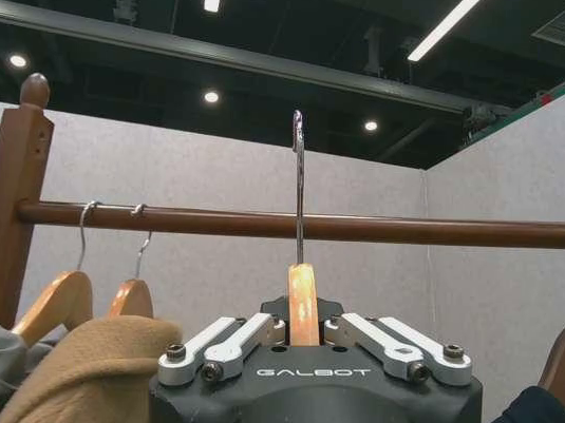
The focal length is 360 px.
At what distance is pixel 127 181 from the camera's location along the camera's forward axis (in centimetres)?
190.9

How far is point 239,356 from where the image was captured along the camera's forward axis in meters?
0.125

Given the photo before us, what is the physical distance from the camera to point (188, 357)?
125mm

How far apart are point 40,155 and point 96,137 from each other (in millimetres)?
1693

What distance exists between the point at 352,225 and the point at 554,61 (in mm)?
4541

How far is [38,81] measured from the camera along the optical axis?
1.310 ft

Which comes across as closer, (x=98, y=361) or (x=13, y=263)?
(x=98, y=361)

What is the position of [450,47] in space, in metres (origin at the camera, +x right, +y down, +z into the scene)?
(1.774, -1.729, 3.806)

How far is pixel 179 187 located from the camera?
76.06 inches

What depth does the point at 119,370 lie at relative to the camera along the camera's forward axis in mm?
257

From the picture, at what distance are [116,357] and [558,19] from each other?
4.350 metres

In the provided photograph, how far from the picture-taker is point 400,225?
13.92 inches

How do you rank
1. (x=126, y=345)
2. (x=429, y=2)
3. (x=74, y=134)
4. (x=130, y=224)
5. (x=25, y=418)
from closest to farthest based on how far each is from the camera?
(x=25, y=418), (x=126, y=345), (x=130, y=224), (x=74, y=134), (x=429, y=2)

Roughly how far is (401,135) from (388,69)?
0.963m

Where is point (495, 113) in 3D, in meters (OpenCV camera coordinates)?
(2.189, -1.008, 3.699)

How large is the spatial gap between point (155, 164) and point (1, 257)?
1.663m

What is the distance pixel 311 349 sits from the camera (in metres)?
0.142

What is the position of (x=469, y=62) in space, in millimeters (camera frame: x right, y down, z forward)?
(2009, -1600, 3870)

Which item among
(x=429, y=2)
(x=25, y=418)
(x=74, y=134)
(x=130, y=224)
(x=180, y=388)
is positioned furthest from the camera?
(x=429, y=2)

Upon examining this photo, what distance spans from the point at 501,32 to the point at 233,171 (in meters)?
3.101

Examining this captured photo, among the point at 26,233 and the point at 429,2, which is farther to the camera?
the point at 429,2

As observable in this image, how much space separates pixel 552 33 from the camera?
336.4cm

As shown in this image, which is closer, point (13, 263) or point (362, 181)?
point (13, 263)
